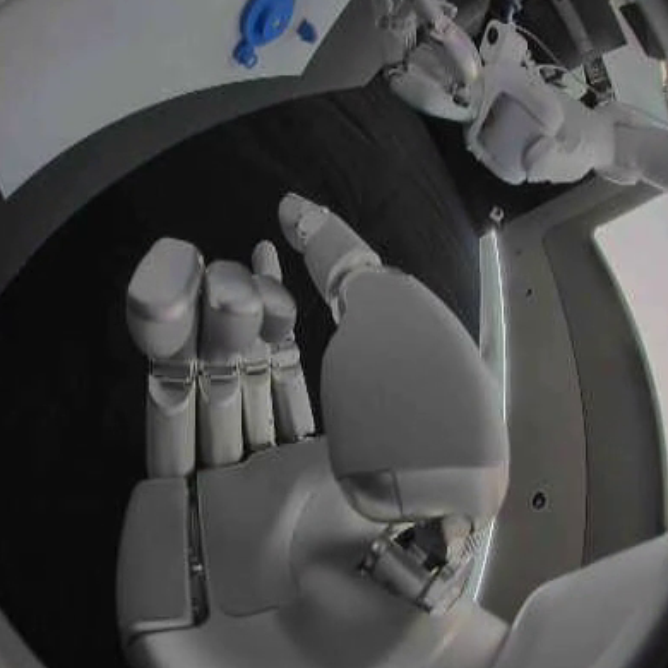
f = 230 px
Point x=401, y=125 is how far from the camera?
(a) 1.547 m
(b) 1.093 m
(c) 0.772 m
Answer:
a
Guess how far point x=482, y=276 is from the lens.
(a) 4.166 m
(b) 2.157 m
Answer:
b
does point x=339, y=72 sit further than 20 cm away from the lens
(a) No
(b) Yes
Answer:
b
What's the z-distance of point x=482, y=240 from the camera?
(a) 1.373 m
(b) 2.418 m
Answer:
b
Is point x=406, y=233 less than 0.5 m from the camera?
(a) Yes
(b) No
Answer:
b
